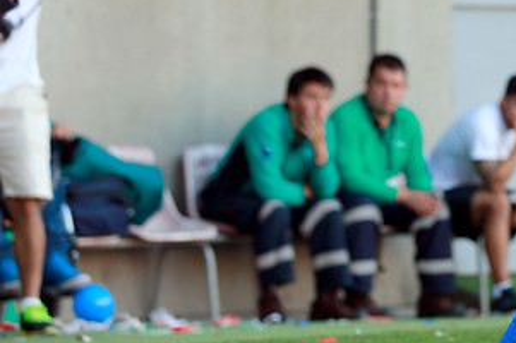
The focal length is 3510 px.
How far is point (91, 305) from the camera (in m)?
18.156
